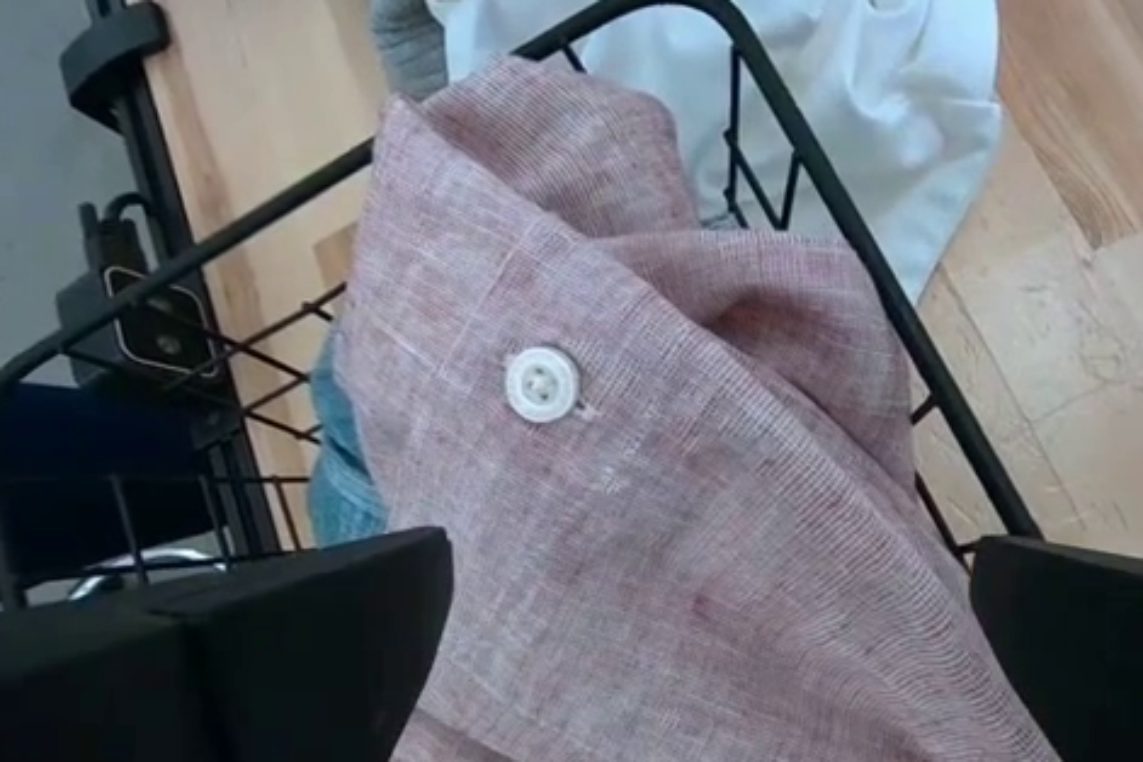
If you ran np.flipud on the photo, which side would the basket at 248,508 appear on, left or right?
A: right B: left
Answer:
B
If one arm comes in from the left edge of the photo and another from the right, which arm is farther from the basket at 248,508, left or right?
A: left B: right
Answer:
B
